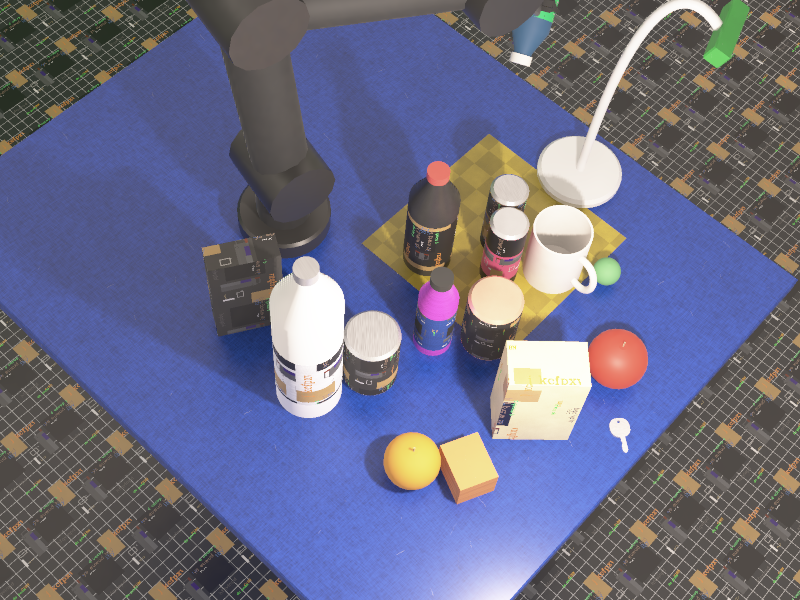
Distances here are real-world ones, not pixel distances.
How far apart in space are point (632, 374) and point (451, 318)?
25.0 centimetres

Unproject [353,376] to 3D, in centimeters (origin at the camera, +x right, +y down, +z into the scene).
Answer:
(-6.1, 10.0, 157.1)

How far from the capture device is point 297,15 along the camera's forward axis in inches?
51.35

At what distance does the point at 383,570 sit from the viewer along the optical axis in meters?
1.493

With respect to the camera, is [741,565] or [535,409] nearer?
[535,409]

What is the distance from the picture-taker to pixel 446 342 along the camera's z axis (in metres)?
1.623

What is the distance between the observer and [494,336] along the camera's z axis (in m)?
1.579

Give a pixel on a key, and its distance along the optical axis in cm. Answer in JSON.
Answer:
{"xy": [620, 431], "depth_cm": 159.9}

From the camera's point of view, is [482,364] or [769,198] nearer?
[482,364]

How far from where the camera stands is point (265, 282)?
155.1cm

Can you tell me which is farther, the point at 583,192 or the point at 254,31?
the point at 583,192

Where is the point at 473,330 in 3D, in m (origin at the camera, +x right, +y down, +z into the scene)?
(0.097, 0.040, 1.588)

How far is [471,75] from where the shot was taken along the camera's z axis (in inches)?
74.50

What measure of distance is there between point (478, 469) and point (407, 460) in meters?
0.092

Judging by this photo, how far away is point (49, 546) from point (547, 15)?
1.482 m

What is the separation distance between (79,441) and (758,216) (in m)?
1.670

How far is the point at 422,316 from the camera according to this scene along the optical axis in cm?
156.6

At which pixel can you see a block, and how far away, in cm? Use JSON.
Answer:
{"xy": [467, 468], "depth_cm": 151.3}

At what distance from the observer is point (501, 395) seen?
1.507 meters
